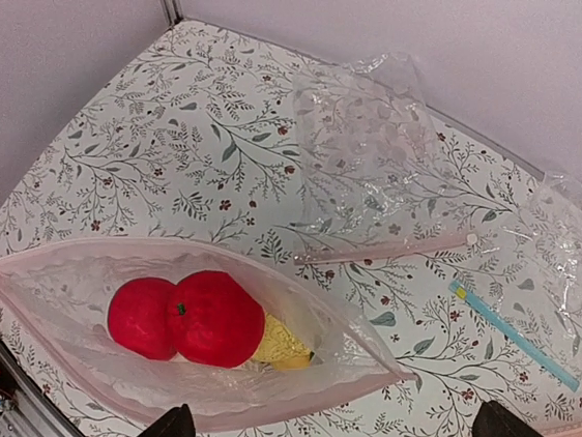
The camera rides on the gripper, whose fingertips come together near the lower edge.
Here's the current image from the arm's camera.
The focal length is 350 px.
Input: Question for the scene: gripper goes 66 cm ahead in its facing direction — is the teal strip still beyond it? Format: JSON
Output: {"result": false}
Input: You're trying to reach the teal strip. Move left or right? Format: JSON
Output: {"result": "right"}
